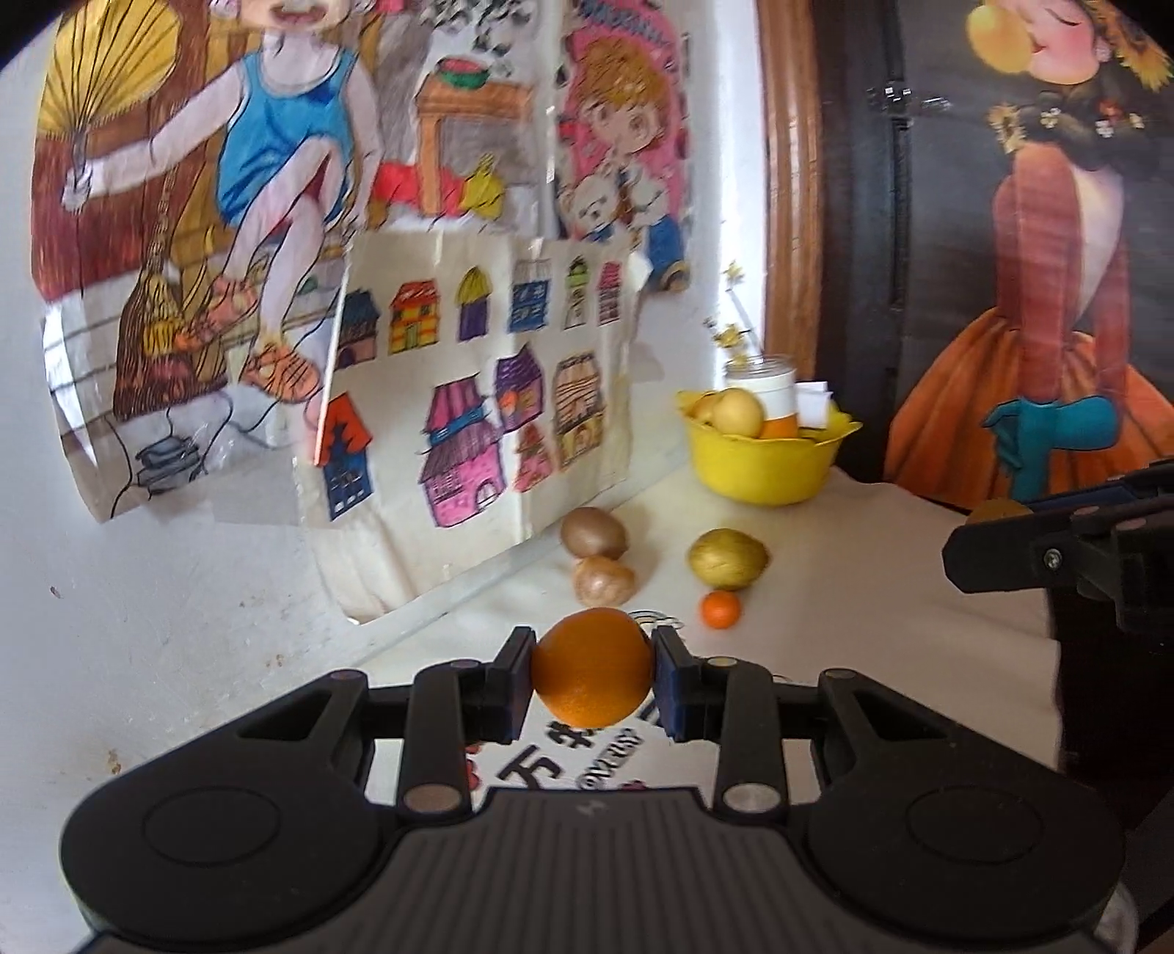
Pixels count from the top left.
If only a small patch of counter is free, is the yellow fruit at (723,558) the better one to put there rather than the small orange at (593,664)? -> no
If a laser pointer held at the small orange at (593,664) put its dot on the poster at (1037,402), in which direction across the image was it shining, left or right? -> right
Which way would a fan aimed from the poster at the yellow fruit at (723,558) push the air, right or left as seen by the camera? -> left
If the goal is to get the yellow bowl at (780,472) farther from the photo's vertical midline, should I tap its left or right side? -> left
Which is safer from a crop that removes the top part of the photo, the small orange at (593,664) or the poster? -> the small orange
